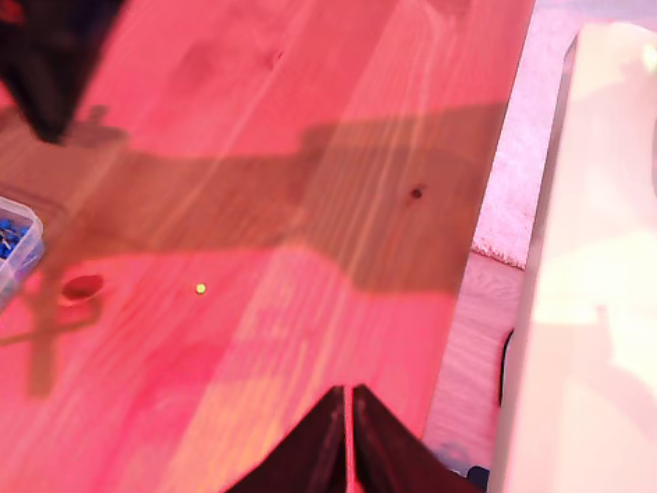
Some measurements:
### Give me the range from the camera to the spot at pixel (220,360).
approximately 0.251 m

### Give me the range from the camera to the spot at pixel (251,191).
approximately 0.303 m

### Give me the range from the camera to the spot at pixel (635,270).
approximately 0.301 m

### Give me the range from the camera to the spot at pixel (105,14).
approximately 0.221 m

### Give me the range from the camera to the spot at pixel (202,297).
approximately 0.265 m

